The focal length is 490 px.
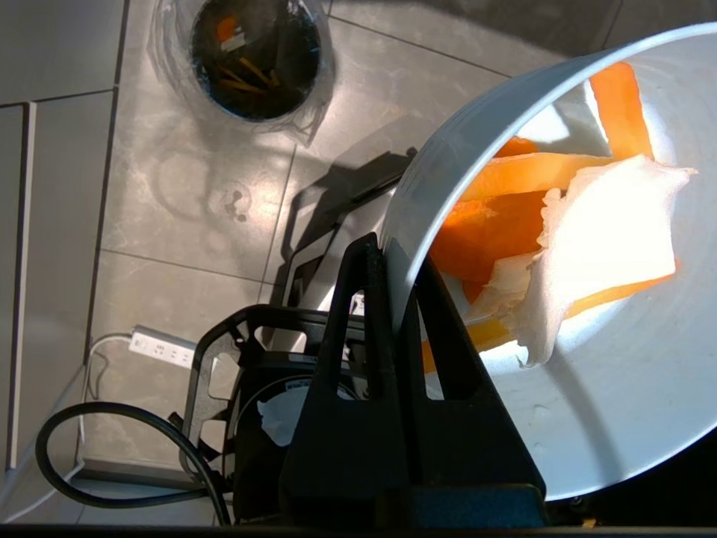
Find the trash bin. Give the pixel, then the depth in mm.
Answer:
[257,55], 816 mm

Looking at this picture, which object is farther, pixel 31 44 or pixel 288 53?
pixel 288 53

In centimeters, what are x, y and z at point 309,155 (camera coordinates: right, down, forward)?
(-10.8, -25.1, 107.3)

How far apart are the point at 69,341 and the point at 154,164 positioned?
0.401 meters

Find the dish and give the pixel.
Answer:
(649, 314)

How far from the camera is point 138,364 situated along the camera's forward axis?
1.208m

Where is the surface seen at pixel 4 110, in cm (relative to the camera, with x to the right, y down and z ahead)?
(-38.3, -17.1, 51.3)

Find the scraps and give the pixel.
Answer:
(537, 246)

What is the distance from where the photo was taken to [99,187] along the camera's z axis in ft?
3.019

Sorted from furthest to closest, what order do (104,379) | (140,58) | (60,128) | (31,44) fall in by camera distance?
(104,379)
(140,58)
(60,128)
(31,44)

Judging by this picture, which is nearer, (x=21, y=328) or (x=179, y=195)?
(x=21, y=328)

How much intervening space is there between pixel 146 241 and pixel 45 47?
563 mm

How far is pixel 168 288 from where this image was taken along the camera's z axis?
1.141 metres

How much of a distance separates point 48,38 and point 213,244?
1.931 feet

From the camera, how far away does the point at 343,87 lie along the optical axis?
40.47 inches

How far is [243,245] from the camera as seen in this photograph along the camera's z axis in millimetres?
1131

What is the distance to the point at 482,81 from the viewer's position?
1.071 m

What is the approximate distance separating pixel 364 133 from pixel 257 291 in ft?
1.478

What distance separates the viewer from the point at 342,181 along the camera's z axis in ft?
3.634

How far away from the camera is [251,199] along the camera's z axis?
1.091m
